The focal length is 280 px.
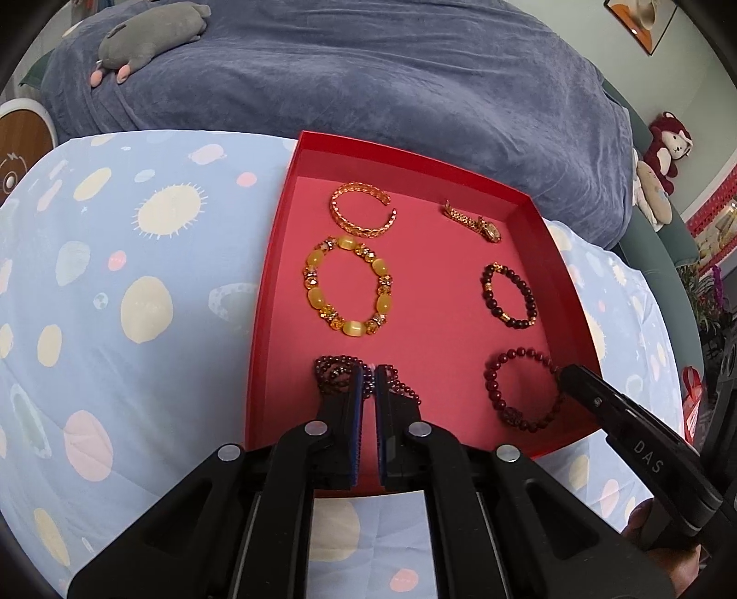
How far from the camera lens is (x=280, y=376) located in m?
0.15

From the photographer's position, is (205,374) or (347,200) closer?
(205,374)

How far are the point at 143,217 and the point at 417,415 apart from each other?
24.3 centimetres

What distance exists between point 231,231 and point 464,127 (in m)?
0.66

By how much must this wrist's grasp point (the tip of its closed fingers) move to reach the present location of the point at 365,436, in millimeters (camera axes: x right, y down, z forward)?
(-2, 43, 17)

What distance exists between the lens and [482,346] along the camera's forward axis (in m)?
0.20

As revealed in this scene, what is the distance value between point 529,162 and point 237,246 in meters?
0.81

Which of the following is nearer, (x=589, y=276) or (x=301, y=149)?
(x=301, y=149)

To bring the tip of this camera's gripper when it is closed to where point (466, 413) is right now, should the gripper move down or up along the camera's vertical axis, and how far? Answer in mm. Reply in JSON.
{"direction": "down", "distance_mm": 41}

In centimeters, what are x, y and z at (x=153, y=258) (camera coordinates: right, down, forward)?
(-15.6, -3.0, 16.0)

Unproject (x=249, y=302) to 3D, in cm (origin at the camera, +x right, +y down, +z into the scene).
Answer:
(-7.5, 0.2, 16.8)

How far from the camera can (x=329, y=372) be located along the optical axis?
0.16 meters

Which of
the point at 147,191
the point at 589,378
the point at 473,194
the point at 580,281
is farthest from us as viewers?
the point at 580,281

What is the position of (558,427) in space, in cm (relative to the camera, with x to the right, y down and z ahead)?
(15.8, 10.7, 18.0)

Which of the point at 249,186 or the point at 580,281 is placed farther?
the point at 580,281

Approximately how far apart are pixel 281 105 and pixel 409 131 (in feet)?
1.02

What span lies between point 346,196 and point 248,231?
0.294ft

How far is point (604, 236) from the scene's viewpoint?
2.667 feet

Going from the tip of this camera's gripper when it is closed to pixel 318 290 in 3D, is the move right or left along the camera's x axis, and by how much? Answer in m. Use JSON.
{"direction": "left", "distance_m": 0.032}

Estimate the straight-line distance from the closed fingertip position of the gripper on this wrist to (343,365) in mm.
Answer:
34

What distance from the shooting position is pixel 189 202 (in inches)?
7.52

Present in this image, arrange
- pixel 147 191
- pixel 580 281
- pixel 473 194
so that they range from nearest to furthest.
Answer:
pixel 147 191, pixel 473 194, pixel 580 281

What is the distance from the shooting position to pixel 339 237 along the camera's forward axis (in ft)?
0.68

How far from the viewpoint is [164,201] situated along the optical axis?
0.18 metres

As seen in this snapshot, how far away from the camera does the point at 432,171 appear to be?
9.19 inches

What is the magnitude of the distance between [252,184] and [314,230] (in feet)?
0.25

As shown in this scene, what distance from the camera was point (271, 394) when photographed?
0.14 m
